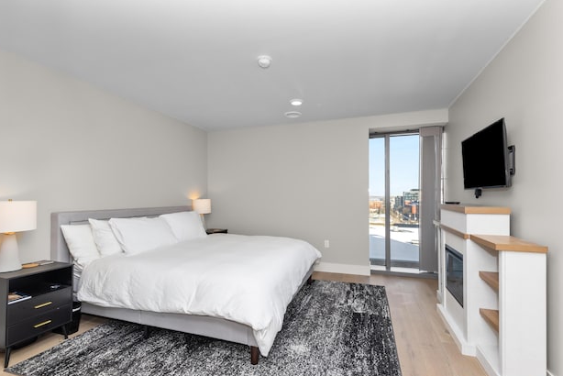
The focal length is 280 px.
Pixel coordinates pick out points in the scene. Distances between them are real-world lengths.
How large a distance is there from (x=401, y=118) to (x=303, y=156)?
5.33ft

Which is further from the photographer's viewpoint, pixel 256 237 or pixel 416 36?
pixel 256 237

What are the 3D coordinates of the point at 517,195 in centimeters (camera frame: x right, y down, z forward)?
(186, 6, 225)

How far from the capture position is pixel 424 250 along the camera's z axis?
4483 mm

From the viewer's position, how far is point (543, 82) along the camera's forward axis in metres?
1.92

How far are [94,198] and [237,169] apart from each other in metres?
2.48

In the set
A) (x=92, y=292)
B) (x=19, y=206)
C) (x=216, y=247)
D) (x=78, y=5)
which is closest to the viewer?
(x=78, y=5)

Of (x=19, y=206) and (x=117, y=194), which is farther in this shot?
(x=117, y=194)

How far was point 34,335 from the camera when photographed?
226cm

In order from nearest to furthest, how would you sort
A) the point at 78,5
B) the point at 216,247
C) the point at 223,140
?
the point at 78,5
the point at 216,247
the point at 223,140

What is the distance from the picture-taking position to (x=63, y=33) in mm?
2186

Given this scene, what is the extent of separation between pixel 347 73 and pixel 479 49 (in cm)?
113

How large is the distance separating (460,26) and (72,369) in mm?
3835

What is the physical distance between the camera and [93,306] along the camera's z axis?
2.73 meters

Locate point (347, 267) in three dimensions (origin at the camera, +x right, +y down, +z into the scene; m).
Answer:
(1.08, 1.30, 4.62)

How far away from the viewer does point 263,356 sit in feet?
7.16

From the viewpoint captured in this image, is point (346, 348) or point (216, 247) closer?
point (346, 348)

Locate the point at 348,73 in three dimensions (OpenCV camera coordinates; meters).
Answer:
(0.69, -1.17, 2.92)

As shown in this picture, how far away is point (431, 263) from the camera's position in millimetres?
4432

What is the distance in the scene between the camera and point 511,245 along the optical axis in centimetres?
187

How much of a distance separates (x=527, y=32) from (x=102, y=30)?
315 centimetres

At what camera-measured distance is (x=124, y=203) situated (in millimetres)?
3628

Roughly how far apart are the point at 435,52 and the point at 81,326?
166 inches
